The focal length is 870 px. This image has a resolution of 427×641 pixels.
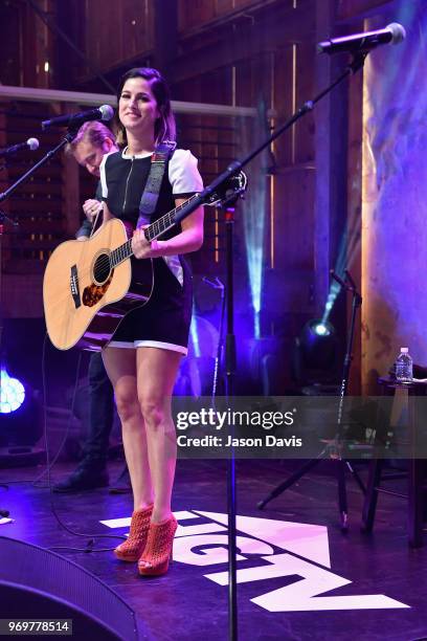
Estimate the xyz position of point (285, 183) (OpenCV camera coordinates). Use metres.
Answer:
(0.60, -1.14, 7.27)

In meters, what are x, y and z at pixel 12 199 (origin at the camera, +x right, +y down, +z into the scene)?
(-1.90, -1.14, 8.24)

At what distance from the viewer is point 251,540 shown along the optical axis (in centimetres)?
378

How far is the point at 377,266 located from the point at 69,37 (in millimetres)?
5535

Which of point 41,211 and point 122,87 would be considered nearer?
point 122,87

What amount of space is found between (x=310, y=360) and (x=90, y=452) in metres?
1.73

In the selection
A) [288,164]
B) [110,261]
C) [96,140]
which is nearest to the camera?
[110,261]

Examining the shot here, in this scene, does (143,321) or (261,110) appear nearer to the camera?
(143,321)

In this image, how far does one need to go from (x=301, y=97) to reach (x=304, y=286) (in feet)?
5.06

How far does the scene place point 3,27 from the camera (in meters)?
10.5

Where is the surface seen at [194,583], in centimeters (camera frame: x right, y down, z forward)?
(-7, 96, 318)

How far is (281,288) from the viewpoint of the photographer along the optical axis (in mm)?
6949

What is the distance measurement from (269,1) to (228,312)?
5181 mm

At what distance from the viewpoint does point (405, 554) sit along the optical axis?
3582mm

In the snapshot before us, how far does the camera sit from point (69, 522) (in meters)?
4.08

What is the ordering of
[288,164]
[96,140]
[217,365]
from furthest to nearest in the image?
[288,164] > [217,365] > [96,140]

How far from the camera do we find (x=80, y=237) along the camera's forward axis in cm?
386

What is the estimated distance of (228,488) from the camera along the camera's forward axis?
2.38 meters

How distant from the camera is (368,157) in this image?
19.8ft

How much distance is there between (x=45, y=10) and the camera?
32.2ft

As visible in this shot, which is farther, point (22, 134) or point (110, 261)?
point (22, 134)

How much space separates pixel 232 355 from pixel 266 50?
539 centimetres

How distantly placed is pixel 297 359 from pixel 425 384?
2.14 m
